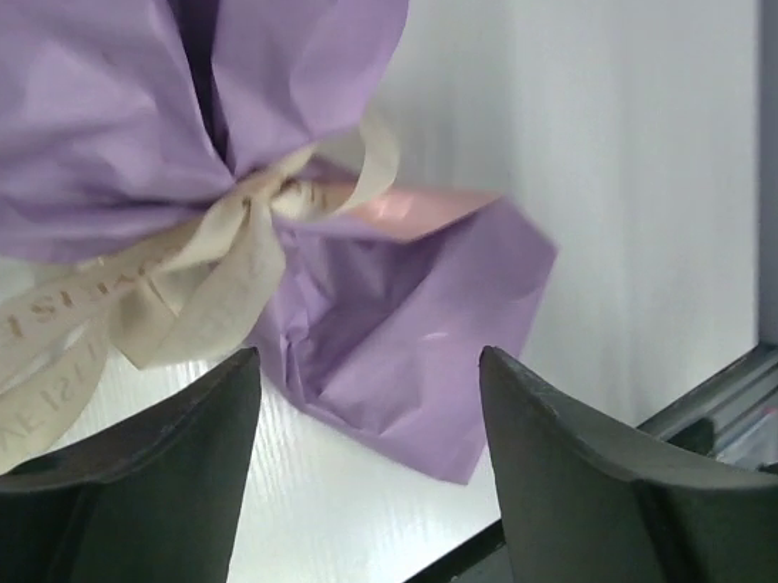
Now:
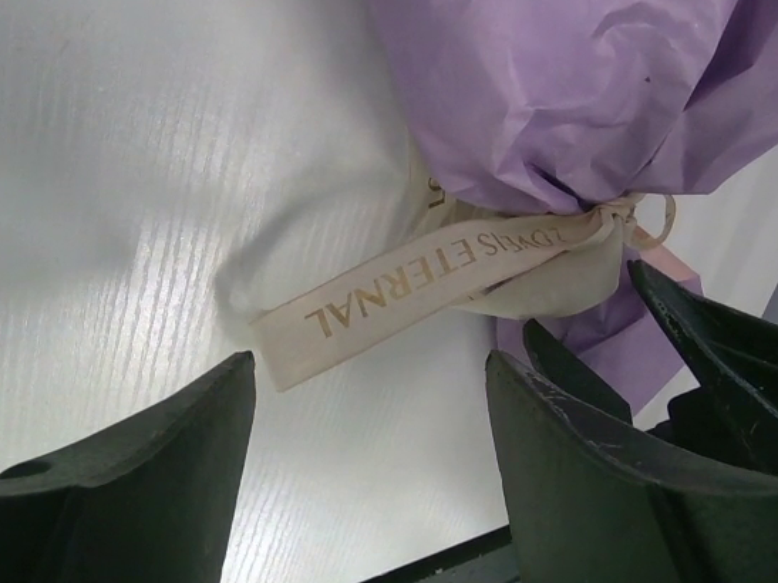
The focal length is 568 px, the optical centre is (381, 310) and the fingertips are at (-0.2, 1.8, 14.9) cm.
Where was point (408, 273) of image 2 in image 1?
out of view
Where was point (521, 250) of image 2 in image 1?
[99, 299]
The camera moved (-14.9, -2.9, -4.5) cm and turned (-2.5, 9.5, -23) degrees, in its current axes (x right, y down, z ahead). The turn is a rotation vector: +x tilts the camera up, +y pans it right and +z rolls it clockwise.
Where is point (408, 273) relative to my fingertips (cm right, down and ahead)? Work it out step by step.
Match in image 1: out of view, so can't triangulate
Depth: about 18.0 cm
Right of the camera = (x - centre x) * depth / focal length = (408 - 381) * 18.0 / 568 = 0.9 cm
Down from the camera = (y - centre y) * depth / focal length = (273 - 310) * 18.0 / 568 = -1.2 cm
From the fingertips = (right, down, depth) - fingertips = (0.9, -1.2, 18.0) - (-0.2, 1.8, 14.9) = (1.1, -3.0, 3.1) cm
Between the fingers? no
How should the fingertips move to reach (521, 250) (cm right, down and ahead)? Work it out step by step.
Match in image 1: (99, 299)
Lens distortion: small
With the camera's turn undone = (99, 299) rotated by (2.5, -9.5, 23) degrees = (6, 131)
Shift in x = 6 - 521 = -515 px
Pixels from centre = 6 - 381 = -375 px
Depth = (focal length * move right - pixels from centre * move ahead) / shift = (568 * (-14.9) - (-375) * (-4.5)) / (-515) = (-8463.2 - 1687.5) / (-515) = -10150.7 / (-515) = 19.7 cm
Right of the camera = (x - centre x) * depth / focal length = (521 - 381) * 19.7 / 568 = 4.9 cm
Down from the camera = (y - centre y) * depth / focal length = (250 - 310) * 19.7 / 568 = -2.1 cm
From the fingertips = (right, down, depth) - fingertips = (4.9, -2.1, 19.7) - (-0.2, 1.8, 14.9) = (5.1, -3.9, 4.8) cm
Between the fingers? no
